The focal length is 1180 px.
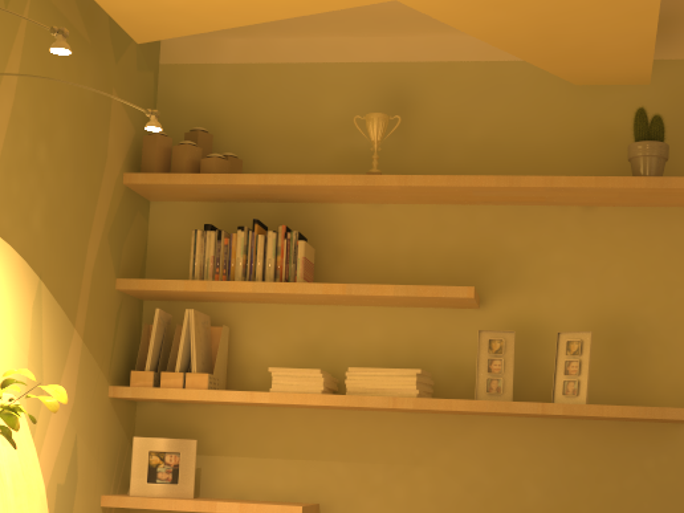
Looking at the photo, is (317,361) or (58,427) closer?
(58,427)

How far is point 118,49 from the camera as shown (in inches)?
173

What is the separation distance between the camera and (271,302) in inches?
179

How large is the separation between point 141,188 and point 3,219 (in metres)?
1.05

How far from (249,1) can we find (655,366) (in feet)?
6.37

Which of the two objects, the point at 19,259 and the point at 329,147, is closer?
the point at 19,259

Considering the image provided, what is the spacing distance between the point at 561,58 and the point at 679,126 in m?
0.63

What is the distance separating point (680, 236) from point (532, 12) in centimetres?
114

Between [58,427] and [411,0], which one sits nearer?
[411,0]

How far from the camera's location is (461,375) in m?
4.39

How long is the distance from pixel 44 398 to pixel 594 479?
246cm

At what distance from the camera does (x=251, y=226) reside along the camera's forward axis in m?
4.64

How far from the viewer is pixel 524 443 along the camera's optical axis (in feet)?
14.1

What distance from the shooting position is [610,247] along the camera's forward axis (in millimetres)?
4375

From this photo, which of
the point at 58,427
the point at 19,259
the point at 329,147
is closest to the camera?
the point at 19,259

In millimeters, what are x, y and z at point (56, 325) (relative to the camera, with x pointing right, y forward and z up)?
(-938, 3876, -228)

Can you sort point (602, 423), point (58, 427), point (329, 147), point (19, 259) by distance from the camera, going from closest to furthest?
point (19, 259), point (58, 427), point (602, 423), point (329, 147)

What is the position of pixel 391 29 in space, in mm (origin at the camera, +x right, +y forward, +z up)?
(193, 4603, 870)

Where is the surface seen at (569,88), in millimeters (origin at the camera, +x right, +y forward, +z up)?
(865, 4511, 637)

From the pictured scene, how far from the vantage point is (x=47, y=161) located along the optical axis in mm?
3808

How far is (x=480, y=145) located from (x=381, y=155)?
39cm

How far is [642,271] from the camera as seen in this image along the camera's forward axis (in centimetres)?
434

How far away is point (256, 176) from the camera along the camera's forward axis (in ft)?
14.3
